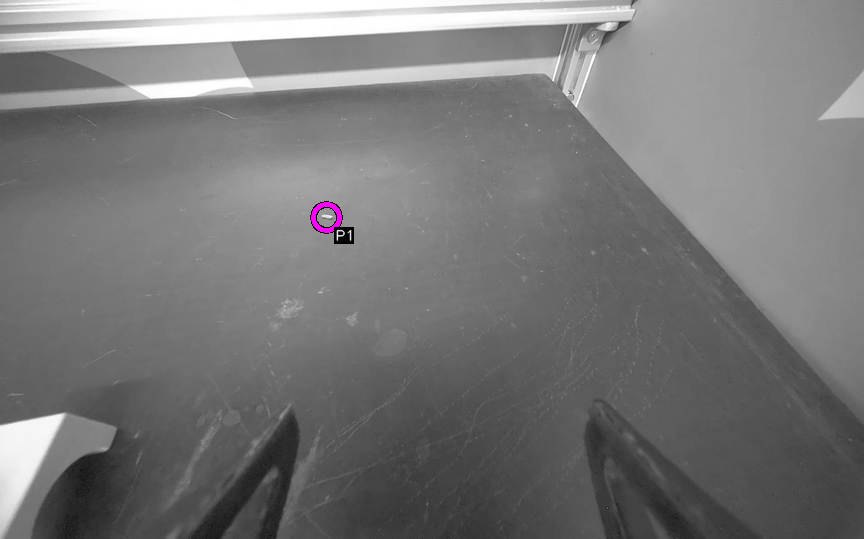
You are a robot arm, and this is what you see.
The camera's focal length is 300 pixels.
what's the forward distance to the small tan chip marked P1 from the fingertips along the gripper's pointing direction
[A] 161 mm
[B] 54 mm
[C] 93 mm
[A] 161 mm
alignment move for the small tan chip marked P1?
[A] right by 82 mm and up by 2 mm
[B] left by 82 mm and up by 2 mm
[B] left by 82 mm and up by 2 mm
